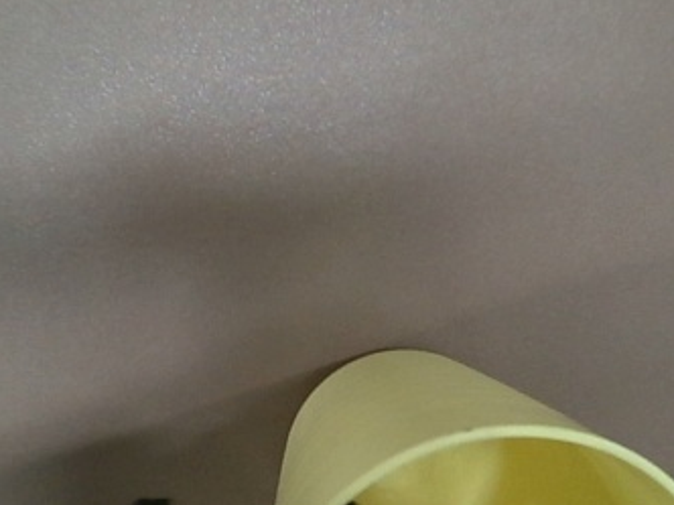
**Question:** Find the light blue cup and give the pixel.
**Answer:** no light blue cup visible

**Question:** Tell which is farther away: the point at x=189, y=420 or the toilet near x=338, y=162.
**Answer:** no toilet in this image

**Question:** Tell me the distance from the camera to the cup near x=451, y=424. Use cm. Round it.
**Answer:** 12 cm

